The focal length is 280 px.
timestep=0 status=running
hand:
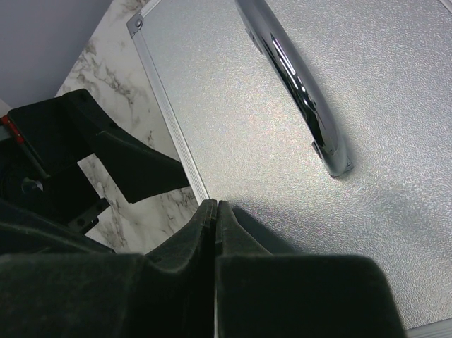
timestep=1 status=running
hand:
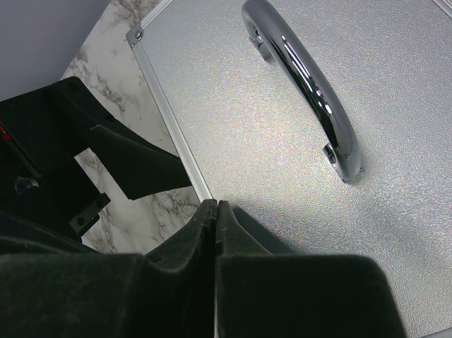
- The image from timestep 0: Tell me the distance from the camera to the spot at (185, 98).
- 17.6 cm
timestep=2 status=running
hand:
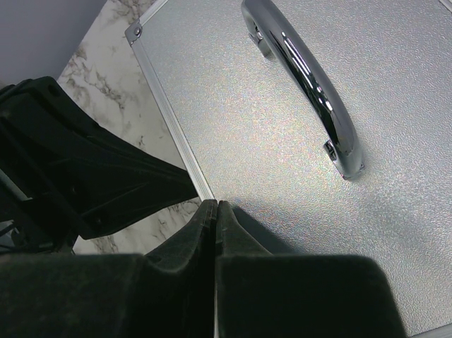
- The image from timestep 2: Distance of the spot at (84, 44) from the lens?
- 48.7 cm
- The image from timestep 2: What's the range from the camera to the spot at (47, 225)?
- 16.8 cm
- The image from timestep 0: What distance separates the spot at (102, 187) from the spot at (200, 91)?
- 33.6 cm
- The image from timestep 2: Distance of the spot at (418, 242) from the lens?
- 11.2 cm
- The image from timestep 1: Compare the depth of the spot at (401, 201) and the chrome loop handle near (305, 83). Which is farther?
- The spot at (401, 201)
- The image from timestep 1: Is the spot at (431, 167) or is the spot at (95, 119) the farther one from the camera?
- The spot at (95, 119)
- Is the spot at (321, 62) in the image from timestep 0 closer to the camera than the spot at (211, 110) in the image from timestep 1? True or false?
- True
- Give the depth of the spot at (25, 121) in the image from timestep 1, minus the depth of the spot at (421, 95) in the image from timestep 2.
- 5.7 cm
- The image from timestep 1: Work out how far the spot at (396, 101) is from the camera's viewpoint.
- 12.2 cm
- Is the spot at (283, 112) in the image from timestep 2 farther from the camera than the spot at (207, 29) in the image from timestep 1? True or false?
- False
